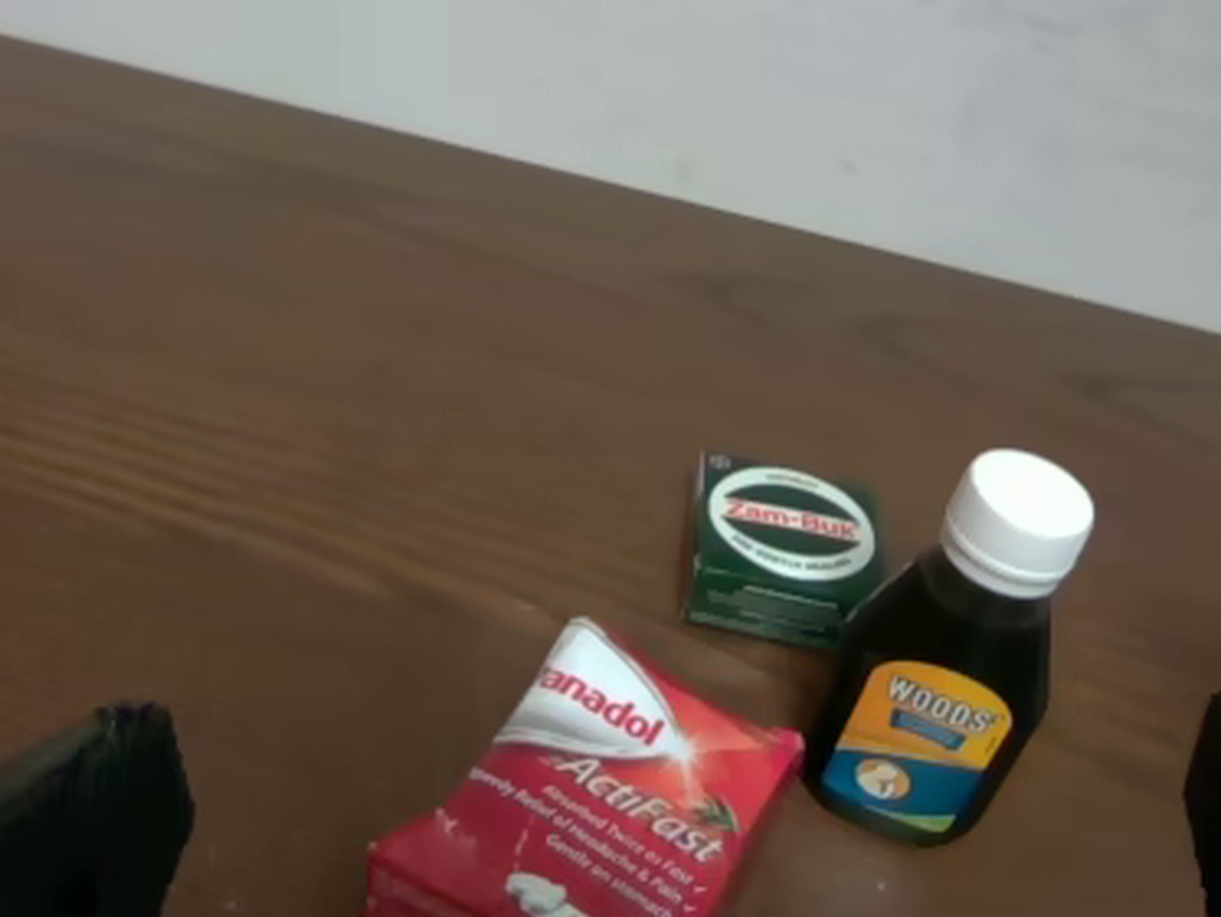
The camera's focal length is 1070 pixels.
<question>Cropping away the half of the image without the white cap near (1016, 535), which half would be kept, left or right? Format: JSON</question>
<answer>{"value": "right"}</answer>
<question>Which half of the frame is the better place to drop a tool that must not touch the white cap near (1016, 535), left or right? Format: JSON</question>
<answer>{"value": "left"}</answer>
